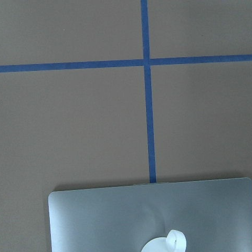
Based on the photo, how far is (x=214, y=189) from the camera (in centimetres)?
37.0

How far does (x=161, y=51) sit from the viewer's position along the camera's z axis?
1.212ft

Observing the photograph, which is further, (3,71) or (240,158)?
(240,158)

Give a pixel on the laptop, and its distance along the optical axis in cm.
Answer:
[109,220], 36.3 cm

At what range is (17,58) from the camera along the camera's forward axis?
35.8cm

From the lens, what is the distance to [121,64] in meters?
0.367

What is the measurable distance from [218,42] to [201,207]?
25.2cm

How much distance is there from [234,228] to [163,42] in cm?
30.2

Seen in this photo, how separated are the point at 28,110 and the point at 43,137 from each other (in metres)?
0.045

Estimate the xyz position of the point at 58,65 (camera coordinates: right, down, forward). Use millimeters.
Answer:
(-101, -91, 362)

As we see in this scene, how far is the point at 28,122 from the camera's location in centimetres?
36.2

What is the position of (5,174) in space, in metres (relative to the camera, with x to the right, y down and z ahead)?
(-0.180, 0.073, 0.362)

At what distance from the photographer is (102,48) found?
36.4 centimetres

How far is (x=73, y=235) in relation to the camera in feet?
1.186

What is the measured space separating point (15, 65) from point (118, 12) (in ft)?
0.568

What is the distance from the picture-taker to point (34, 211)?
0.366 metres
